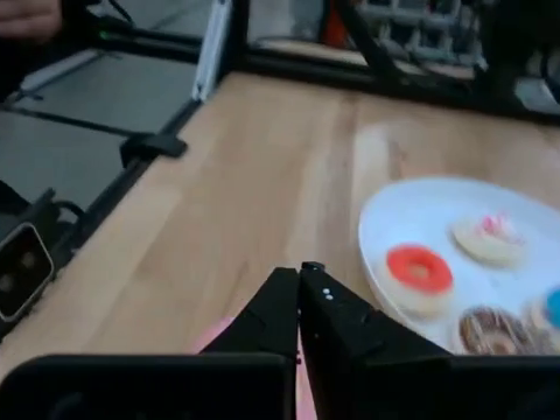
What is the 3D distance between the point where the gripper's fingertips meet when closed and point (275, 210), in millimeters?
203

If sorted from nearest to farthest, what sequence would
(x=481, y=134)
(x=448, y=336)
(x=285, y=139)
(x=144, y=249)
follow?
1. (x=448, y=336)
2. (x=144, y=249)
3. (x=285, y=139)
4. (x=481, y=134)

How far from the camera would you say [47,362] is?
1.31 inches

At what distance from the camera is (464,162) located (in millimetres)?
408

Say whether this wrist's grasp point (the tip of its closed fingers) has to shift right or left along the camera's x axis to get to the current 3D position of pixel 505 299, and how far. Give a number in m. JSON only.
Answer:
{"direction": "right", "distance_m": 0.144}

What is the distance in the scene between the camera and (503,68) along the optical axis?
492 millimetres

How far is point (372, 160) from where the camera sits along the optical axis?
391 millimetres

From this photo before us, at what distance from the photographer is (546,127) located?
0.50 meters

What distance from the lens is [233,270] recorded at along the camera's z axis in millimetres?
256

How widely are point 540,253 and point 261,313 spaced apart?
29.7cm

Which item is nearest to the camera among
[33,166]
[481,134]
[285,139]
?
[285,139]

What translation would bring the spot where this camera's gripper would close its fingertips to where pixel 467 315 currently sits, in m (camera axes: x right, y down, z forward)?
(0.105, 0.043, 0.118)

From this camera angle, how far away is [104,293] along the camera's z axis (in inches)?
8.98

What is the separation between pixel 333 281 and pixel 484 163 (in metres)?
0.39

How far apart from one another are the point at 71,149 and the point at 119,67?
1.23m

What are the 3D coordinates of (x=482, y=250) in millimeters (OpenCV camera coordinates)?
(148, 29, 283)

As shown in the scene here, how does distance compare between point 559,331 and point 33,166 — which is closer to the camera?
point 559,331

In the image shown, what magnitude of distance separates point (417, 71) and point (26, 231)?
0.54 meters

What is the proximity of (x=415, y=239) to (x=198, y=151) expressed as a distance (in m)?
0.21

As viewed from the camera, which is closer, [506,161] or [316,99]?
[506,161]

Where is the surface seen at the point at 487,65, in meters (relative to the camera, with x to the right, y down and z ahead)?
(0.266, -0.186, 0.501)

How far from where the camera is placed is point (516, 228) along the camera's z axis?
30.5 centimetres

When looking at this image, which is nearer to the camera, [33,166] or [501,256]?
[501,256]

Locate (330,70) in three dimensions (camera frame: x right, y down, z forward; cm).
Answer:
(7.0, -19.5, 53.5)

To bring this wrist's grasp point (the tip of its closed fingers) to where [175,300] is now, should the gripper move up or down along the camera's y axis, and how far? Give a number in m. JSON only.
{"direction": "down", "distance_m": 0.037}

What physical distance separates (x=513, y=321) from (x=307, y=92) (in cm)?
37.2

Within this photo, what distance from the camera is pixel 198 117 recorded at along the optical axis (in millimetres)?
423
